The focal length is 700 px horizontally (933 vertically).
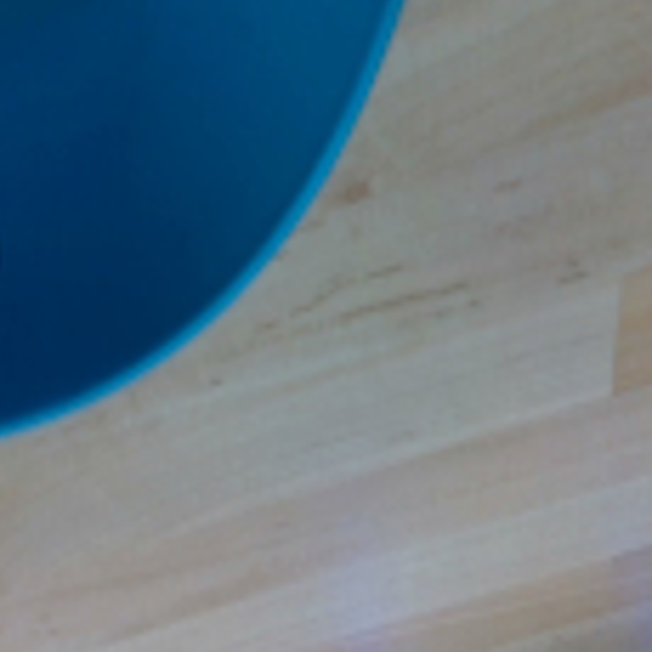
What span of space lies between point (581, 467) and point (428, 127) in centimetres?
10.3

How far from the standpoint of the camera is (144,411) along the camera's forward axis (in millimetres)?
166

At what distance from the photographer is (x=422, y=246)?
5.75 inches

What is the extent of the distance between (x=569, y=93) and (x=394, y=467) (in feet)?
0.293

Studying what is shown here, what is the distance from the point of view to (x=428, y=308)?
0.156m

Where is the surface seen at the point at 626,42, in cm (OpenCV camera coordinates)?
(5.3, -3.8, 12.4)

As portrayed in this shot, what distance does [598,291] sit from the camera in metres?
0.158

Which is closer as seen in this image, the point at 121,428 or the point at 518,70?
the point at 518,70

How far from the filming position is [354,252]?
14.5cm

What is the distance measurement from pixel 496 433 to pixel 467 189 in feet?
0.210

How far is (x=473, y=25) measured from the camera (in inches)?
4.72

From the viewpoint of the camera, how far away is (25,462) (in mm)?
172

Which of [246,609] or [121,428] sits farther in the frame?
[246,609]

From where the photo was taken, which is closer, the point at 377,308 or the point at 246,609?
the point at 377,308

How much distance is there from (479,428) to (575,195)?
5.8 centimetres

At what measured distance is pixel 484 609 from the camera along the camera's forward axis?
0.786 feet

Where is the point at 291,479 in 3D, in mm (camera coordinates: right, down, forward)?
(-9, 31, 187)

